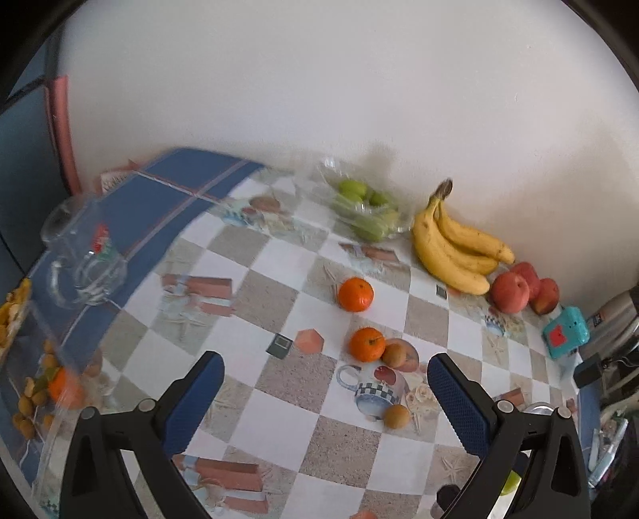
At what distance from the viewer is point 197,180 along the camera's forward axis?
0.383 metres

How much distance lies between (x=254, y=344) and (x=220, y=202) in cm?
24.3

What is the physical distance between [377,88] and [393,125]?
71 mm

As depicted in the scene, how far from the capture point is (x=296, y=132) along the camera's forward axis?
0.398m

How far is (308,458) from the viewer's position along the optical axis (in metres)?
0.179

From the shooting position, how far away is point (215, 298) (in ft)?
0.834

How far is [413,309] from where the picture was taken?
0.998 ft

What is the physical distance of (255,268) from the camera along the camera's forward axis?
28.8cm

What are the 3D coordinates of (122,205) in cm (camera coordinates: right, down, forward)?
(-35.3, -13.3, 30.7)

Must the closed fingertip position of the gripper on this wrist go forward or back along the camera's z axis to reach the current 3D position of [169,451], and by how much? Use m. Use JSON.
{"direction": "back", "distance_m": 0.080}

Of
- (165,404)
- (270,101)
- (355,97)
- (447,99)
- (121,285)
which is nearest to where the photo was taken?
(165,404)

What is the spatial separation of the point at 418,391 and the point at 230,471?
0.687 feet

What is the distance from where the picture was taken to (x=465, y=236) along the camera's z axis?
349mm

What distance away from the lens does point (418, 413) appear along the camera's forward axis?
0.224m

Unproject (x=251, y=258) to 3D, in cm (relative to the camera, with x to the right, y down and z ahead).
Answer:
(-9.0, -2.8, 29.4)

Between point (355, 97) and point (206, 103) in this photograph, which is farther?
point (206, 103)

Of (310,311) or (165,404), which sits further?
(310,311)

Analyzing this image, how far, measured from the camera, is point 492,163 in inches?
12.44

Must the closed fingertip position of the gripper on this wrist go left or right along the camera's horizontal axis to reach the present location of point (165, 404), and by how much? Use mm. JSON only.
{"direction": "left", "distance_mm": 53}

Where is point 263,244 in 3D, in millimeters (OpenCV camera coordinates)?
(-78, -47, 310)

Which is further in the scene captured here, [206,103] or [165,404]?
[206,103]

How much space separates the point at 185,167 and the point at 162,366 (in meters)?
0.397

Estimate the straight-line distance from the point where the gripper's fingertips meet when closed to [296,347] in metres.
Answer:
0.121

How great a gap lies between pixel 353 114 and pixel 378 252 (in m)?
0.244

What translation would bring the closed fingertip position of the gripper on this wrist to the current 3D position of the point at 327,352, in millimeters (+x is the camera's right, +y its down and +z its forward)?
(4, 39, 118)

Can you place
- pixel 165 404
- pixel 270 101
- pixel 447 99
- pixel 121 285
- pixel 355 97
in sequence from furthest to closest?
pixel 270 101
pixel 355 97
pixel 447 99
pixel 121 285
pixel 165 404

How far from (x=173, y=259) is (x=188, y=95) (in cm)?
41.5
